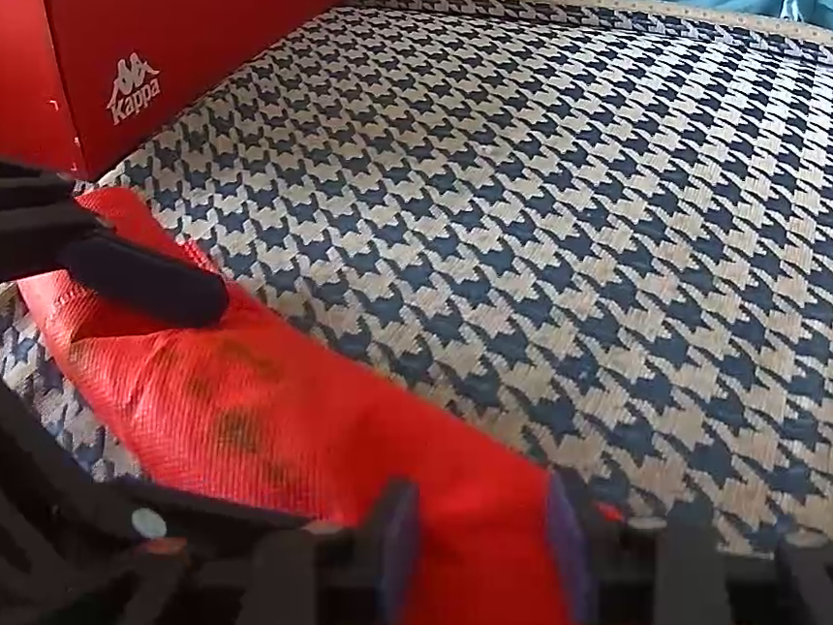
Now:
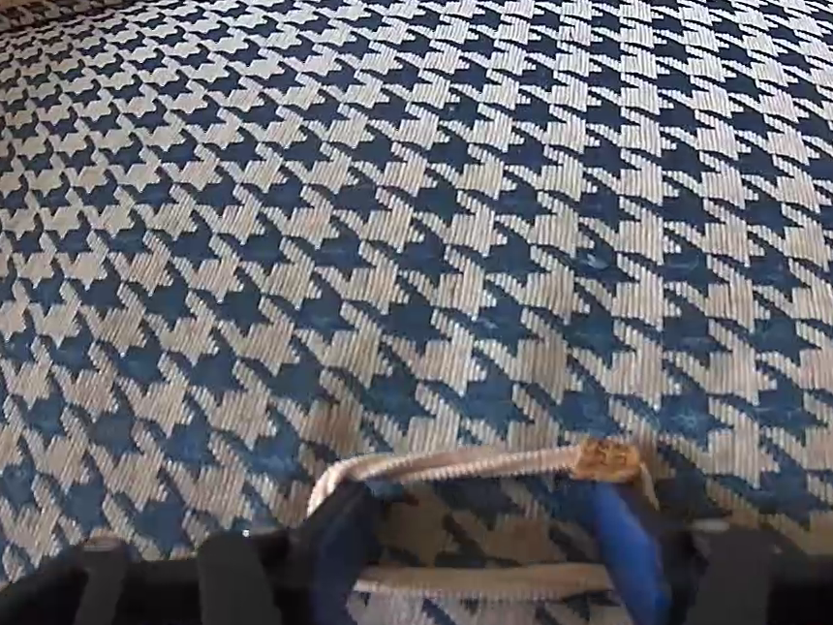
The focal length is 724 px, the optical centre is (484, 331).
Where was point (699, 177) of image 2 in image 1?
out of view
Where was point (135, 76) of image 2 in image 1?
[624, 77]
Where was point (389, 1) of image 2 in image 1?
[810, 84]
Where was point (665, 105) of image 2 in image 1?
out of view
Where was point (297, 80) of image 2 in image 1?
[766, 116]
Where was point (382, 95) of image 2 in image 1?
[830, 141]
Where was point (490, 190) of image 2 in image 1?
out of view
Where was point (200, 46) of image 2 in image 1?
[675, 73]
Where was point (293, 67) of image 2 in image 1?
[758, 107]
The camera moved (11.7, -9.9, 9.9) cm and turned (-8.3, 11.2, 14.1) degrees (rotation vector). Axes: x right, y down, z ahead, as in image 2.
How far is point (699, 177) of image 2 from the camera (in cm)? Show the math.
Same point in image 1: out of view, so can't triangulate
Depth ≈ 21.3 cm
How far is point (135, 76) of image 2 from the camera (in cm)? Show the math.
Same point in image 1: (624, 77)
Lens distortion: too large to triangulate
Depth ≈ 28.4 cm
